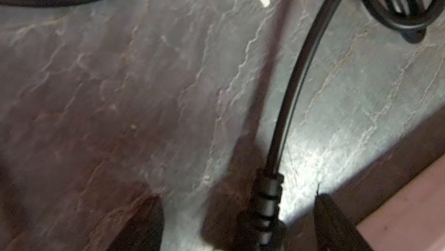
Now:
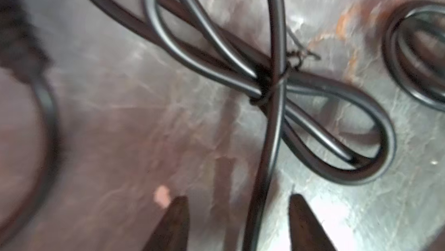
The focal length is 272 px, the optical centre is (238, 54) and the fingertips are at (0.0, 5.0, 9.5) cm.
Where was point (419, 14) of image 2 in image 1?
out of view
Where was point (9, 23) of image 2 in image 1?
out of view
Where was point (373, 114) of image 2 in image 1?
out of view
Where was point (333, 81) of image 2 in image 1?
out of view
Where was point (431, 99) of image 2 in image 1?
out of view
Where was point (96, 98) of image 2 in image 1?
out of view
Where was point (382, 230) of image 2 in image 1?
[424, 76]
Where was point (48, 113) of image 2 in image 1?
out of view
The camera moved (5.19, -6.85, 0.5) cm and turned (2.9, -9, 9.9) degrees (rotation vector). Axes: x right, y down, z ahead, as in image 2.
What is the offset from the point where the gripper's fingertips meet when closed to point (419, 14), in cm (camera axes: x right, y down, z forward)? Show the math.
Same point in image 1: out of view, so can't triangulate
Estimated depth ≈ 10.7 cm
Right of the camera = (x − centre x) × depth / focal length = (419 − 238) × 10.7 / 272 = 7.1 cm
Down from the camera = (y − centre y) × depth / focal length = (14 − 54) × 10.7 / 272 = -1.6 cm
Offset = (right, down, depth) − fingertips = (7.1, -1.6, 10.7) − (0.0, 5.0, 9.5) = (7.1, -6.6, 1.2) cm
If I closed now, would that point be between the fingertips? no
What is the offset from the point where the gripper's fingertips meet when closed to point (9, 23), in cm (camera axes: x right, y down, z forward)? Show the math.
Same point in image 1: out of view, so can't triangulate
Estimated depth ≈ 8.0 cm
Right of the camera = (x − centre x) × depth / focal length = (9 − 238) × 8.0 / 272 = -6.7 cm
Down from the camera = (y − centre y) × depth / focal length = (23 − 54) × 8.0 / 272 = -0.9 cm
Offset = (right, down, depth) − fingertips = (-6.7, -0.9, 8.0) − (0.0, 5.0, 9.5) = (-6.7, -5.9, -1.5) cm
If I closed now, would that point be between the fingertips? no
